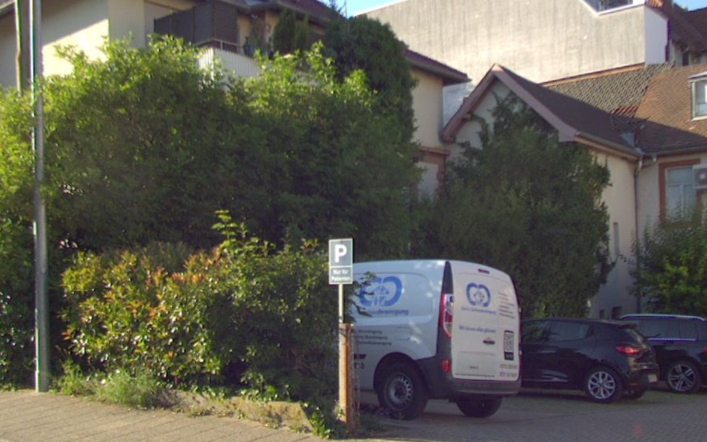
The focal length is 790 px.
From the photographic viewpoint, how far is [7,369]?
1012 cm

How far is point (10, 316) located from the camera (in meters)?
9.95

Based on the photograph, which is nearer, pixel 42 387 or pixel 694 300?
pixel 42 387

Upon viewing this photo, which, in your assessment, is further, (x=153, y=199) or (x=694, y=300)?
(x=694, y=300)

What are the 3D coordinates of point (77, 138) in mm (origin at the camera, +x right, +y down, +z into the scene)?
(-3598, -1045, 10219)

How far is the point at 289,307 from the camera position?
7.51 metres

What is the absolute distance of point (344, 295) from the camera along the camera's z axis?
7.84 meters

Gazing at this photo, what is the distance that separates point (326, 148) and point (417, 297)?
4044mm

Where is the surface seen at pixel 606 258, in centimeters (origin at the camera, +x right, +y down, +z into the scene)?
(758, 113, 2450)

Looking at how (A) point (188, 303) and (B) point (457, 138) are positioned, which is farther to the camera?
(B) point (457, 138)

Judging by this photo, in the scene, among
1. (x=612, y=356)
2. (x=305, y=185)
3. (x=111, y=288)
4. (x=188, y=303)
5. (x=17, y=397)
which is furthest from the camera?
(x=612, y=356)

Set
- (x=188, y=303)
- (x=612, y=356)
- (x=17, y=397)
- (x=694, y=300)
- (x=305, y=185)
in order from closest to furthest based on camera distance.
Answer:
(x=188, y=303) < (x=17, y=397) < (x=305, y=185) < (x=612, y=356) < (x=694, y=300)

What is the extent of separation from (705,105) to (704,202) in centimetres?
346

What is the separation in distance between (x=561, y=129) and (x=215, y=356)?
56.0ft

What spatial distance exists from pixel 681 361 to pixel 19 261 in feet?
46.3

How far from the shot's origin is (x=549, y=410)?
39.0 feet

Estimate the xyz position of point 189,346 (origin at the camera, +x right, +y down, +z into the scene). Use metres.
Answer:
(-1.73, 1.28, 8.21)

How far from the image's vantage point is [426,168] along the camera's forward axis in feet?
44.8

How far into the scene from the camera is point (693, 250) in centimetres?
2132

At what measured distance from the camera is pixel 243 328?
26.9ft

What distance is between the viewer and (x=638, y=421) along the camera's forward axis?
10356 millimetres

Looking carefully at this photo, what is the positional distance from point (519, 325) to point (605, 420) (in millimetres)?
1796

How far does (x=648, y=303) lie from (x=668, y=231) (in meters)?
5.25
